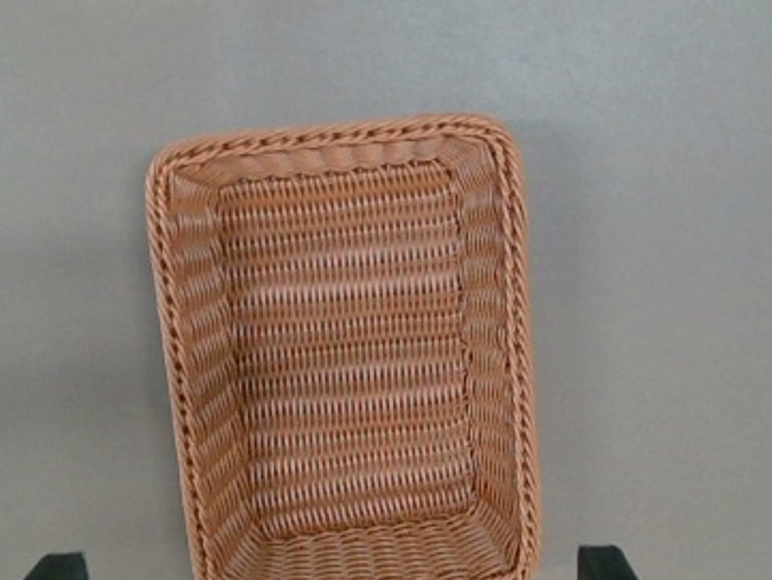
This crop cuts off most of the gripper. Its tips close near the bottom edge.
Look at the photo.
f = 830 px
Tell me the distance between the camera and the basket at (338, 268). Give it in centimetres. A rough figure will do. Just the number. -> 60
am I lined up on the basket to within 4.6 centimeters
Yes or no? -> Yes.
